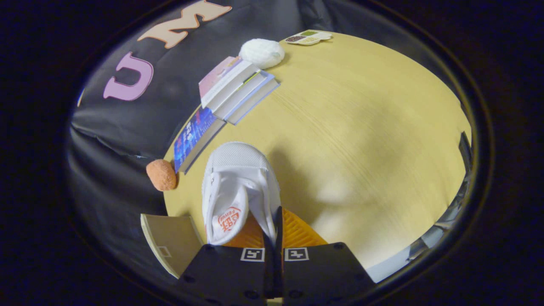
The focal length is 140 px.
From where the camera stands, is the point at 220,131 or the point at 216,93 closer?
the point at 216,93

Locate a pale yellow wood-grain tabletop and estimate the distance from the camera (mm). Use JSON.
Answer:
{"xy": [361, 128], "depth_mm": 198}

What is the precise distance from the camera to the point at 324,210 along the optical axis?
0.647 feet

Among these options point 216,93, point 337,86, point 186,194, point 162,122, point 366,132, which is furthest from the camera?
point 162,122

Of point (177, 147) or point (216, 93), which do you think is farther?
point (177, 147)

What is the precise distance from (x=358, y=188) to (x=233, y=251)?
191 millimetres

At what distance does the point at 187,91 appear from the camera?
531 mm

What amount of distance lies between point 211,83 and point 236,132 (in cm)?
19.9

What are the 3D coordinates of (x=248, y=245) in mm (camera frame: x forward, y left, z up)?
(77, 18, -68)

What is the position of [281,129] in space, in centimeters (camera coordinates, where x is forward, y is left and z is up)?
(27.6, -1.2, 6.7)

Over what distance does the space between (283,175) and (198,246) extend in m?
0.364

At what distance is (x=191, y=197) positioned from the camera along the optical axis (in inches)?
15.04

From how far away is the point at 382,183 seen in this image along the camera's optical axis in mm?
161

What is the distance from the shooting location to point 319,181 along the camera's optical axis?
214 mm

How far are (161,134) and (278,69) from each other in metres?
0.752

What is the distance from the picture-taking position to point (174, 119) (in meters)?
0.608

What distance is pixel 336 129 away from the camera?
0.219 meters

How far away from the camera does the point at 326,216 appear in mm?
193
